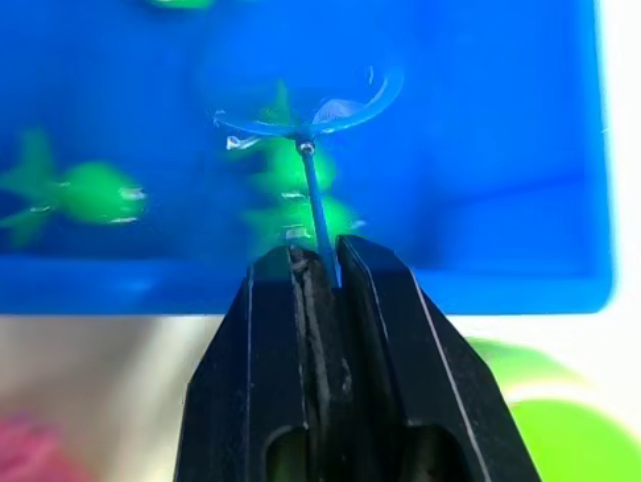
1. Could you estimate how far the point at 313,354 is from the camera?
68 mm
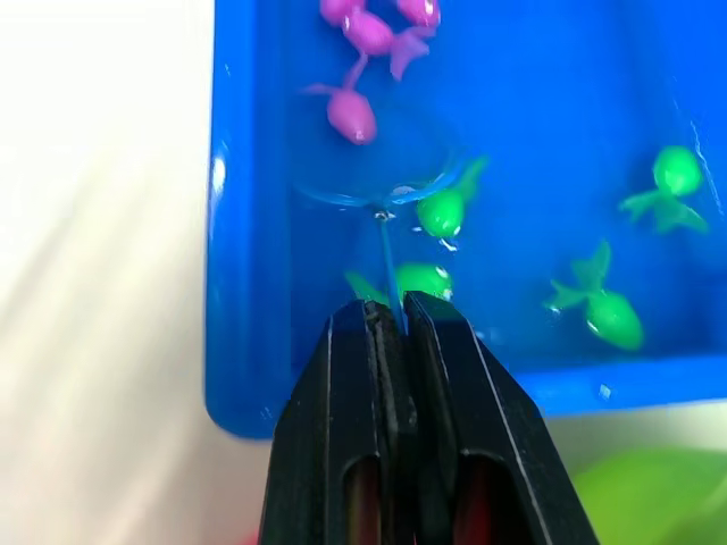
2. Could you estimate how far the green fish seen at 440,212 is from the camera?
162 mm
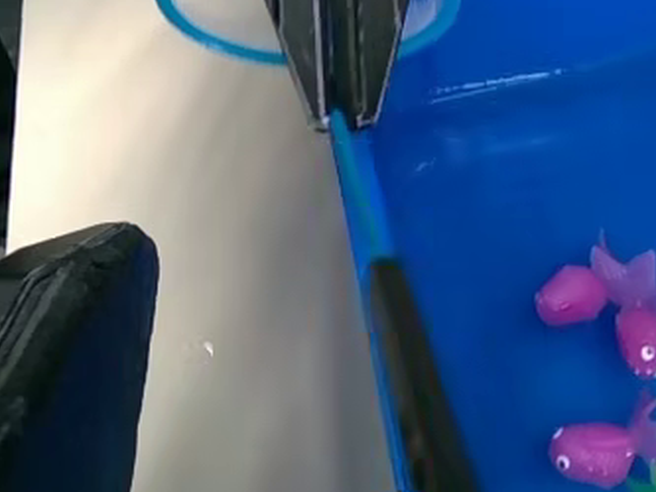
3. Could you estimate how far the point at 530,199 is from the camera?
278 mm
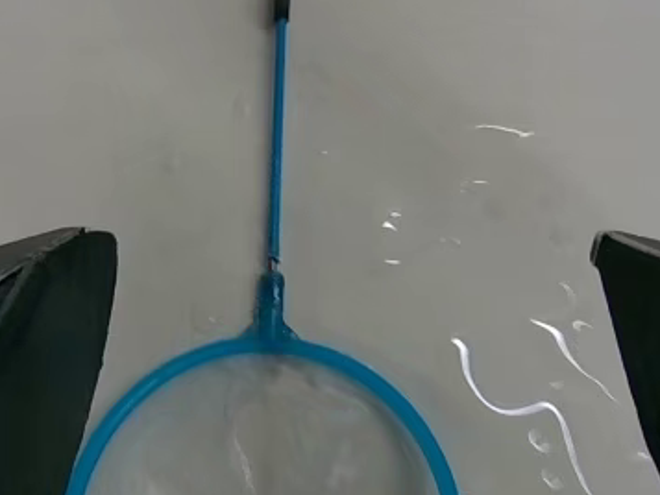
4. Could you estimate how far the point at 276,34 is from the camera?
177 mm
